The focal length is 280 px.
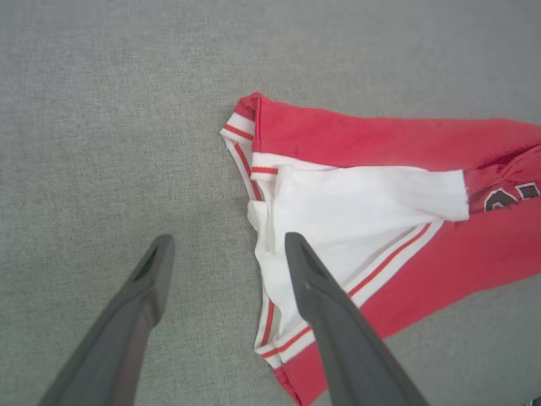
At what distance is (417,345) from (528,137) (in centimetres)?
21.8

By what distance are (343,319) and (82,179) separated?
184mm

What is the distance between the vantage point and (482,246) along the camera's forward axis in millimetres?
234

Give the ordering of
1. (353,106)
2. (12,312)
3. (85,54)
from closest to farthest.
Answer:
(12,312), (85,54), (353,106)

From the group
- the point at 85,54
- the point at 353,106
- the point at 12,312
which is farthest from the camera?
the point at 353,106

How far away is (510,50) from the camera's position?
1.181 ft

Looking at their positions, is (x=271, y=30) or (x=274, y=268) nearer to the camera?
(x=274, y=268)

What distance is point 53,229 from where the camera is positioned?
161mm

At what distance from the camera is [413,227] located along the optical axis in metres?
0.215

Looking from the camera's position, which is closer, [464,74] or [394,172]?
[394,172]

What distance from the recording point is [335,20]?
28.2 cm

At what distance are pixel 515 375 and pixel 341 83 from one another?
304mm

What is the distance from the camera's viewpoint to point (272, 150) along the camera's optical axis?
0.616 ft

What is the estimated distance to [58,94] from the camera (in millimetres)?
184

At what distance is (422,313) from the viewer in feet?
0.710

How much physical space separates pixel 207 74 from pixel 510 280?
0.307 m

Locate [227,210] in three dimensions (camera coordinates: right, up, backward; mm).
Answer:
(-31, -5, -197)

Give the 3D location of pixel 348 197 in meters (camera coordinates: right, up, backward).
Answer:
(0.053, 0.004, -0.199)

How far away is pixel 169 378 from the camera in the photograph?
0.165 m

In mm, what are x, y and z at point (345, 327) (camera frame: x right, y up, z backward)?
(19, -31, -70)

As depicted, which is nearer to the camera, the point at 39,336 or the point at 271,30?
the point at 39,336

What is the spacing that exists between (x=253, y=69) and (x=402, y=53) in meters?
0.160

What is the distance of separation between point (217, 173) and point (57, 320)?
14.2cm
